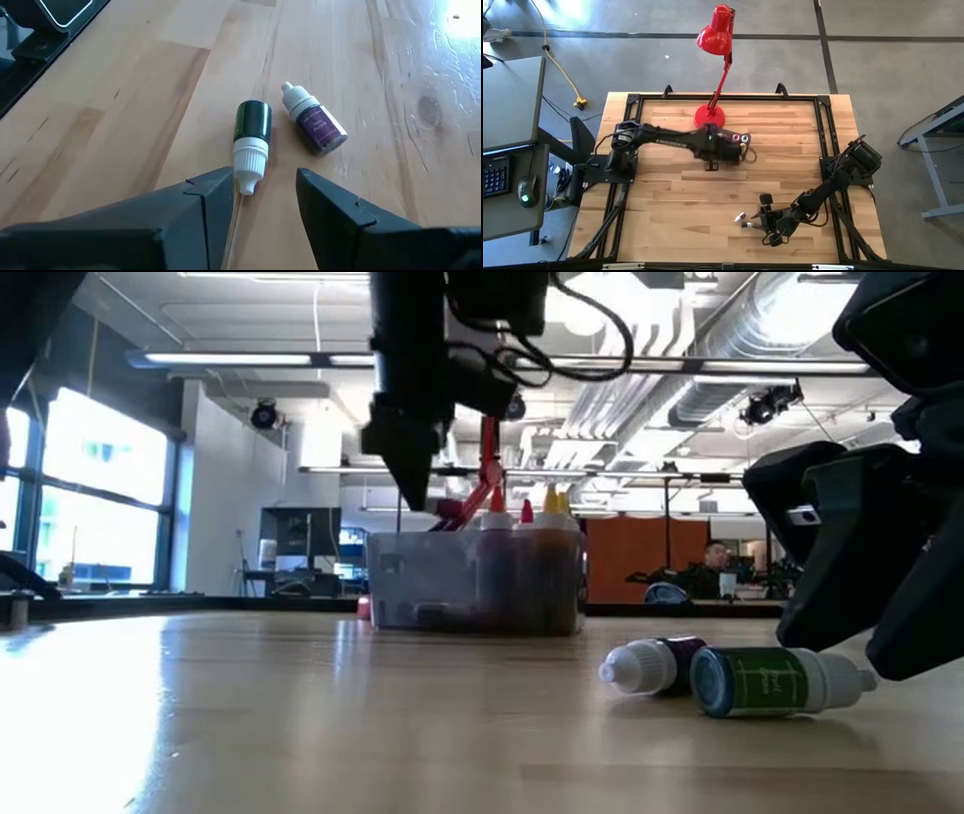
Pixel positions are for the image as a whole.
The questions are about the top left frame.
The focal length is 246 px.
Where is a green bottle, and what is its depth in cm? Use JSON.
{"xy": [252, 134], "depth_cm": 12.3}
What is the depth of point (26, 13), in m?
0.146
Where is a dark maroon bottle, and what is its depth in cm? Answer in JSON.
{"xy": [317, 124], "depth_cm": 13.0}
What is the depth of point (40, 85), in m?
0.148
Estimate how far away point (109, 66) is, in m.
0.161
